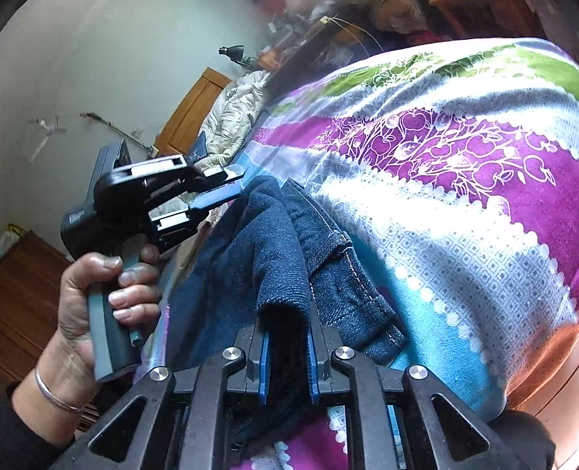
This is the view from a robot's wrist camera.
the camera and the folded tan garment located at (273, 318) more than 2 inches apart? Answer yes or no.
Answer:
Folded tan garment not found
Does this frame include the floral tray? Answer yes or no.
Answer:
No
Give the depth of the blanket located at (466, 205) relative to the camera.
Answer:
4.2 inches
